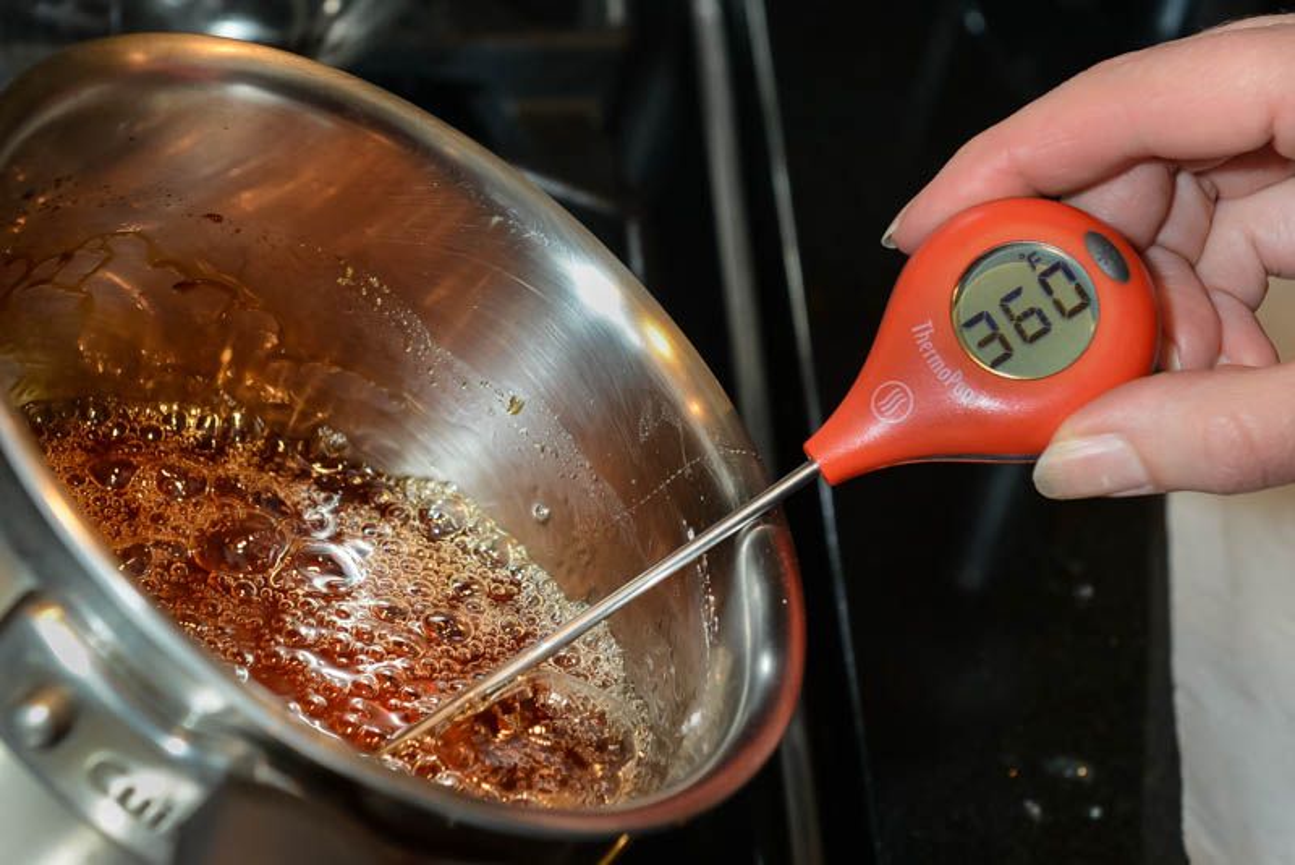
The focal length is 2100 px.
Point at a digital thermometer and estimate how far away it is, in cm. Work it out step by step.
Location: (942, 374)
Endpoints: (386, 750), (1130, 251)
Span in the image = √((1130 − 386)² + (750 − 251)²) = 896 px
Actual span ≈ 16.5 cm
Depth = focal length × actual span / span in the image = 2100 × 16.5 / 896 = 38.7 cm
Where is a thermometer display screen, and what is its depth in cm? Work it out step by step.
Location: (1025, 310)
Endpoints: (954, 315), (1096, 306)
Span in the image = √((1096 − 954)² + (315 − 306)²) = 142 px
Actual span ≈ 2.6 cm
Depth = focal length × actual span / span in the image = 2100 × 2.6 / 142 = 38.5 cm
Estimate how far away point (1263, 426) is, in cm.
36.7
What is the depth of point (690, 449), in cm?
39.6
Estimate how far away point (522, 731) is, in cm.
40.7
